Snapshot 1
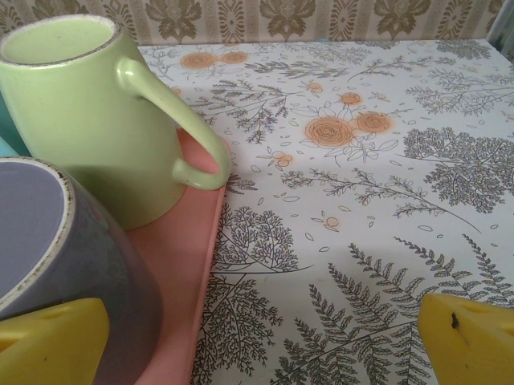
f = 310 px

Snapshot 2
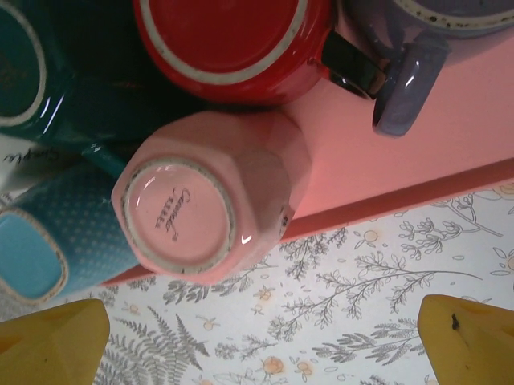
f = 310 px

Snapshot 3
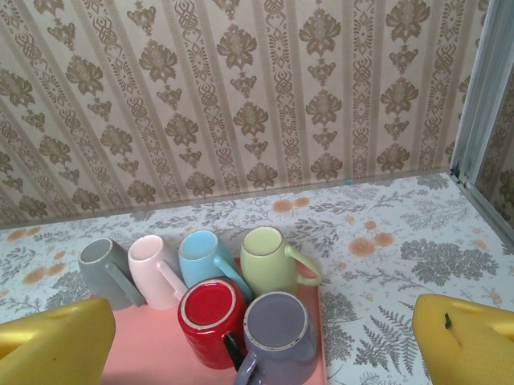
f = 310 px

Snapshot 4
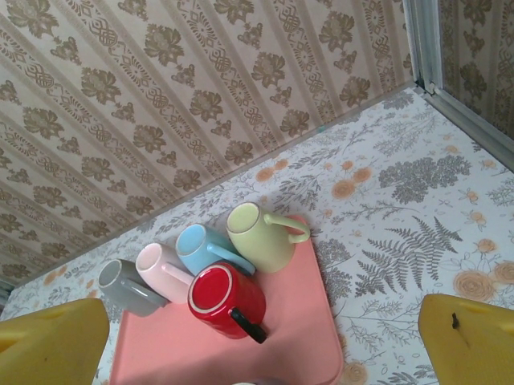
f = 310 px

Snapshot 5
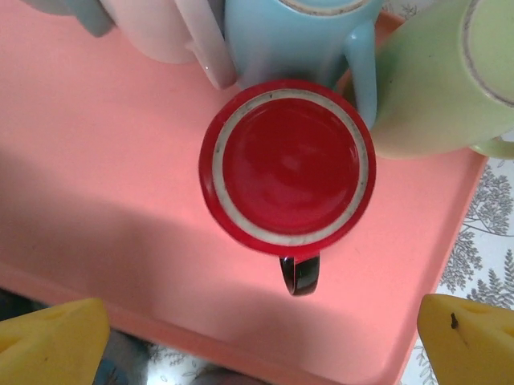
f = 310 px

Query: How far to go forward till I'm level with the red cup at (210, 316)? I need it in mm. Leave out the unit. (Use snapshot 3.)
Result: 205
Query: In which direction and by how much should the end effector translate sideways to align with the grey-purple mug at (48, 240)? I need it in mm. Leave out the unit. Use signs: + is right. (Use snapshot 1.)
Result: -64
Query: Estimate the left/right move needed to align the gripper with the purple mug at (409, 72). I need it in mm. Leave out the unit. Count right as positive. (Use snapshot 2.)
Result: 64
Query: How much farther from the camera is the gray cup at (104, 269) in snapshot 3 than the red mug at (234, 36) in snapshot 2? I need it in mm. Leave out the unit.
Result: 333
